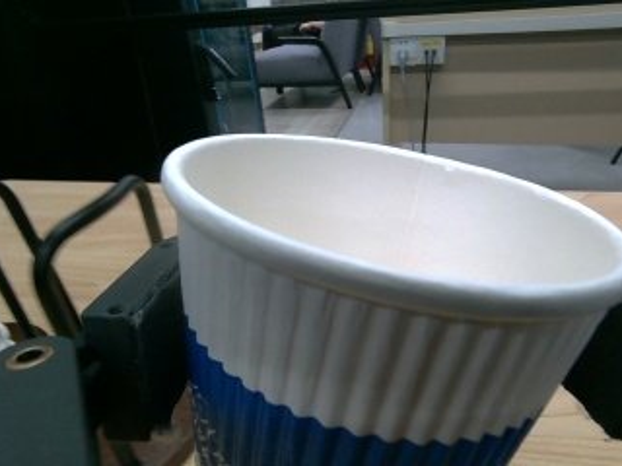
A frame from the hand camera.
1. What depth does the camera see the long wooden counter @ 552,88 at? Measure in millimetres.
1271
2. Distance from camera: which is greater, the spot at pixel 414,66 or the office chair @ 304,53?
office chair @ 304,53
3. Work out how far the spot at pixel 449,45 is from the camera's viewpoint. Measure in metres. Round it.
1.29
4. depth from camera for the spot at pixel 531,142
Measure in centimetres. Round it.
136
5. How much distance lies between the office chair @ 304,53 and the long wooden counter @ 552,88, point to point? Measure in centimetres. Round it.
210
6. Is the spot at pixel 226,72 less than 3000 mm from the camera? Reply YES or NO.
YES
